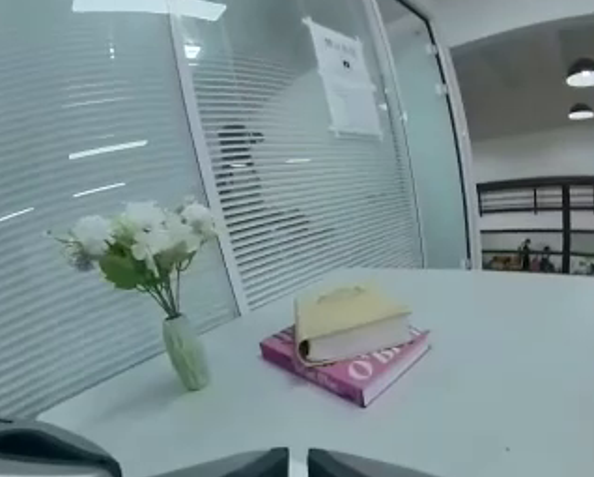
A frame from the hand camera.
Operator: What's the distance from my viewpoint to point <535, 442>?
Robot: 6.4 inches.
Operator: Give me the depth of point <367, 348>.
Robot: 13.5 inches.
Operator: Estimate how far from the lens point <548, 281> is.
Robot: 19.5 inches.
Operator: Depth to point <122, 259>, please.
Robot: 13.1 inches.
